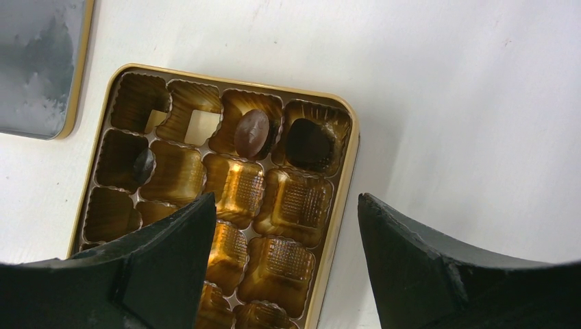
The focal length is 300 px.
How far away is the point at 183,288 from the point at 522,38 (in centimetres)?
24.9

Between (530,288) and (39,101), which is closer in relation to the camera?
(530,288)

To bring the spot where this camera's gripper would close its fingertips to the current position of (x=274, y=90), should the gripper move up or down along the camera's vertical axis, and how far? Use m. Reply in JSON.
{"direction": "up", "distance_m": 0.063}

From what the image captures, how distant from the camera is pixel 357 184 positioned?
0.713ft

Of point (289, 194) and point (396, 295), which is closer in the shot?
point (396, 295)

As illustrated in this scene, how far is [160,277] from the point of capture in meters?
0.08

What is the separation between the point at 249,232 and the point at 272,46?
15.1 cm

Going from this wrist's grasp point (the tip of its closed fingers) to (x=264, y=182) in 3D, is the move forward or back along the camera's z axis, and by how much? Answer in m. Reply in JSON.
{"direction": "forward", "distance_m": 0.053}

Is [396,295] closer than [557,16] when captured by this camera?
Yes

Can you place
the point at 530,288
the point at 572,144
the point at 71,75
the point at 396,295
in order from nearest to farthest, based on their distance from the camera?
the point at 530,288 → the point at 396,295 → the point at 572,144 → the point at 71,75

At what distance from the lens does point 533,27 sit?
19.5cm

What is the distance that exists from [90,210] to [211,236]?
13.4cm

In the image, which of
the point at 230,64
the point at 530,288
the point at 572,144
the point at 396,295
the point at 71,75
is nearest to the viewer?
the point at 530,288

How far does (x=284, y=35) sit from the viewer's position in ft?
0.79

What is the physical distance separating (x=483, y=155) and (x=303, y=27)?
6.40 inches

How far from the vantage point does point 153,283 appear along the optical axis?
0.08 m

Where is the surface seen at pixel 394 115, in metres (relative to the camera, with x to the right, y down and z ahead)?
(0.077, -0.036, 0.214)

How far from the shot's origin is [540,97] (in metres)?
0.19

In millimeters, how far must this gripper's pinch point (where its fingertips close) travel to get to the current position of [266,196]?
60

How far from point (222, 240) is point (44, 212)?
0.671 ft

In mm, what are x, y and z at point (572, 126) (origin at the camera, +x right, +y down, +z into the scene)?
(179, -25, 185)

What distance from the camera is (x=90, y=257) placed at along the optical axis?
0.231 ft

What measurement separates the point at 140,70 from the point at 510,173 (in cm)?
26.3

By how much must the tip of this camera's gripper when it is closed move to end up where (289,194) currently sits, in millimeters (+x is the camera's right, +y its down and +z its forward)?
(2, 5, 72)

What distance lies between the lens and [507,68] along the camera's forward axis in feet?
0.65

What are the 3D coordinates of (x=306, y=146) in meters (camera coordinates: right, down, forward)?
(0.012, -0.013, 0.202)

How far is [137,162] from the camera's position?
0.745 feet
